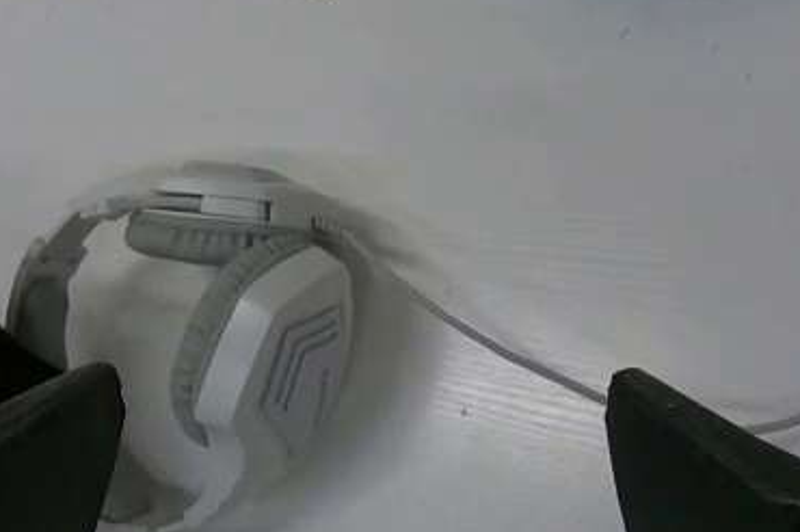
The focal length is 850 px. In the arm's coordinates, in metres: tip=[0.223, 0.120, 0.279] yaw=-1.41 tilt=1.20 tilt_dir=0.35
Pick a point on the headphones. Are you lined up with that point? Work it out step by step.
Headphones: pixel (269, 349)
Where the gripper would land, going straight down: (654, 471)
Error right in the image ~ -0.145 m
Error up in the image ~ 0.051 m
Image right, in the arm's axes = (cos(yaw), sin(yaw)) = (cos(-1.41), sin(-1.41)) = (0.160, -0.987)
Image up, in the arm's axes = (-sin(yaw), cos(yaw)) = (0.987, 0.160)
Move = error right * image right + error up * image up = -0.145 * (0.160, -0.987) + 0.051 * (0.987, 0.160) = (0.027, 0.151) m
Goal = tip + move = (0.223, 0.120) + (0.027, 0.151) = (0.250, 0.271) m
Distance to move = sqrt(0.027**2 + 0.151**2) = 0.153 m
Lined up (within 0.02 m)? 0.153 >= 0.02, so no
